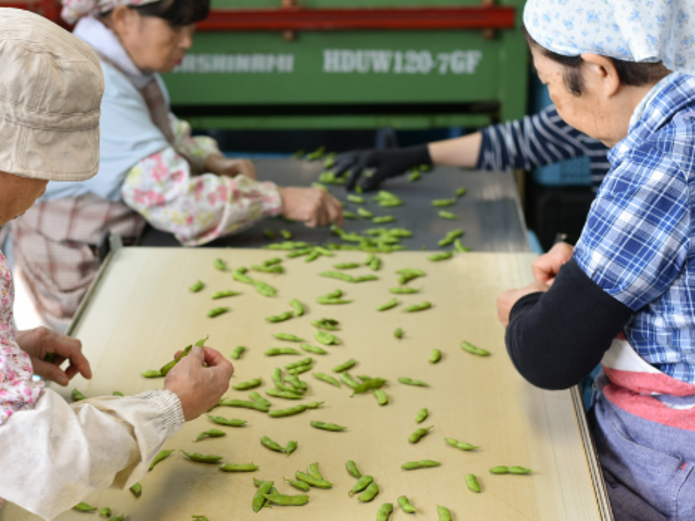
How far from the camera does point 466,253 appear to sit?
266 cm

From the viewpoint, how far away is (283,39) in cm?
417

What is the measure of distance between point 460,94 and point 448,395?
2.46 m

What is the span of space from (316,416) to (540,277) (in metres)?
0.51

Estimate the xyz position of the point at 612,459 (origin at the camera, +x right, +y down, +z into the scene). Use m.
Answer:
(0.44, 0.34, 1.87)

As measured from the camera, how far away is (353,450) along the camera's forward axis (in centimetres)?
177

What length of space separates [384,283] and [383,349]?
14.2 inches

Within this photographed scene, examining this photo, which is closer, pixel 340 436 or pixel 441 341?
pixel 340 436

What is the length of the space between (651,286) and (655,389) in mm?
211

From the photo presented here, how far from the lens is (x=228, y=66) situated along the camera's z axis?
13.7 feet

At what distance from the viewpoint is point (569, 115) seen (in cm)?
184

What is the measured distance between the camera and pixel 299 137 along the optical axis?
194 inches

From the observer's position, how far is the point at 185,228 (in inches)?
109

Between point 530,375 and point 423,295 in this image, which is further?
point 423,295

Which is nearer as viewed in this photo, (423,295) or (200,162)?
(423,295)

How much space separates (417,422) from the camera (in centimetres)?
187

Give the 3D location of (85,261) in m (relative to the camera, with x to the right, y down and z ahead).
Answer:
(-0.72, 0.00, 2.95)

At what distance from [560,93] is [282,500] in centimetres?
79

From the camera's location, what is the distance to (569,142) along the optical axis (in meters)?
3.13

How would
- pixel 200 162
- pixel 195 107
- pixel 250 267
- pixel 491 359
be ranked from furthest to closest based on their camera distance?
pixel 195 107 > pixel 200 162 > pixel 250 267 > pixel 491 359

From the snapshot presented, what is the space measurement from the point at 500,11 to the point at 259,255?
1894mm

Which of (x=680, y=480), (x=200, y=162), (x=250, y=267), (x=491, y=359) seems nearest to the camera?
(x=680, y=480)

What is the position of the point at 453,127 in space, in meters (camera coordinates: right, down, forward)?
(0.42, -0.53, 4.42)
